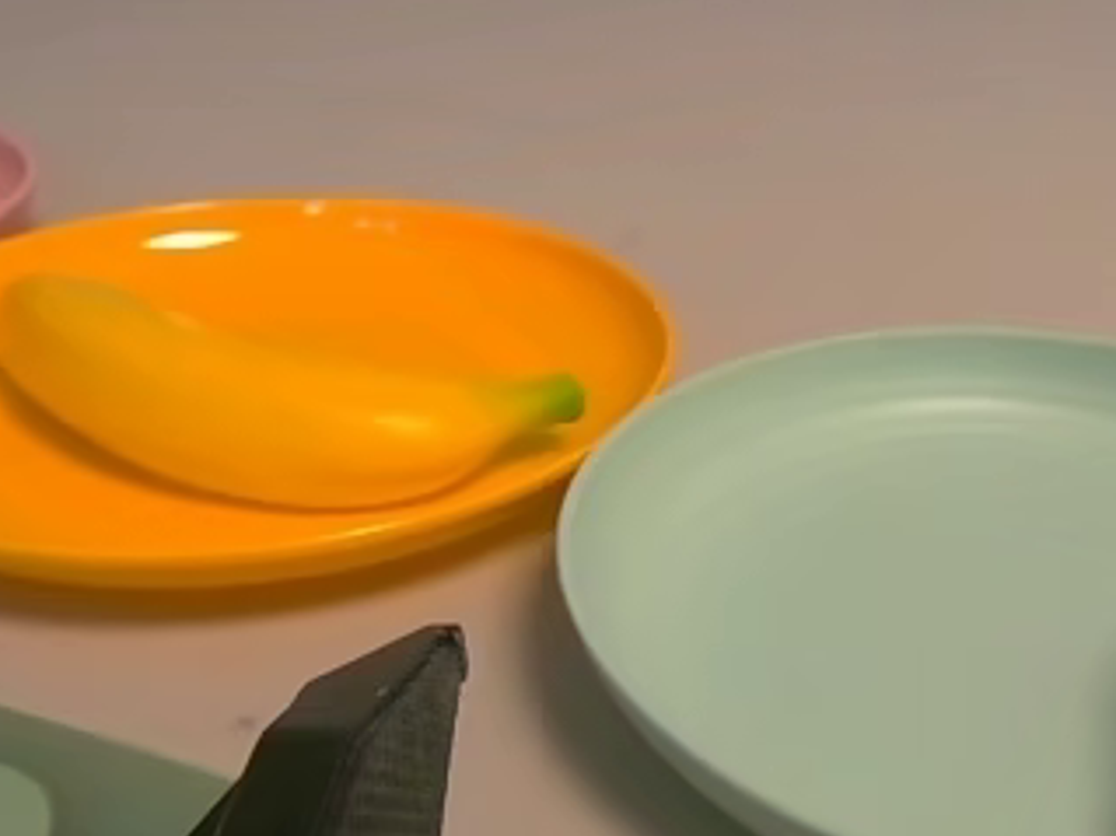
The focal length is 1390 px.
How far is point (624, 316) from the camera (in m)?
0.355
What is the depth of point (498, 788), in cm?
23.6
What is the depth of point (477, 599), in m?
0.281
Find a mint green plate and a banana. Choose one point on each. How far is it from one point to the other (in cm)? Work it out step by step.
Mint green plate: pixel (918, 589), depth ≈ 28.7 cm
Banana: pixel (225, 414), depth ≈ 28.5 cm
Gap across the image ≈ 14.8 cm
Depth gap = 28.7 - 28.5 = 0.2 cm
Total distance = sqrt(gap across the image^2 + depth gap^2) = sqrt(14.8^2 + 0.2^2) = 14.8 cm
